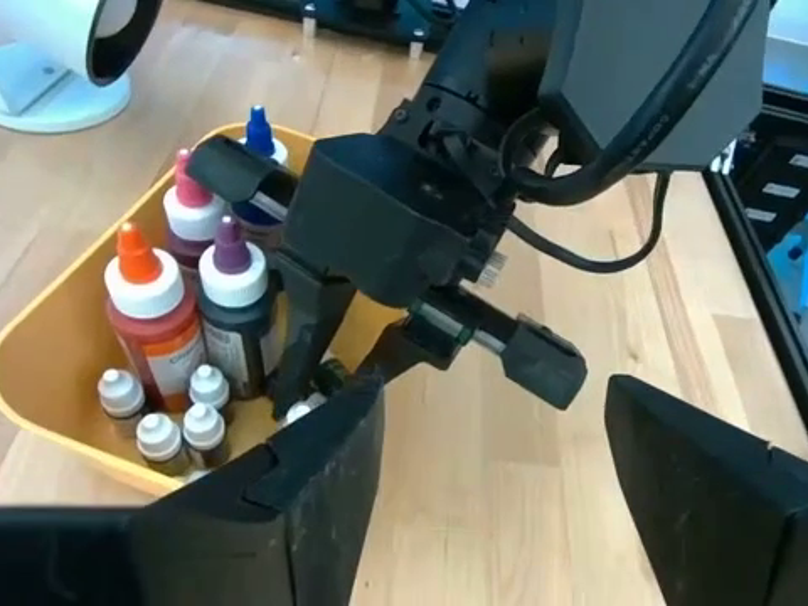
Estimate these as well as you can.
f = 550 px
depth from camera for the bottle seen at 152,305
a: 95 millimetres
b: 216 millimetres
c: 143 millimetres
b
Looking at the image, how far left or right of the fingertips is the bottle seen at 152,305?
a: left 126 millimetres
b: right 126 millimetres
a
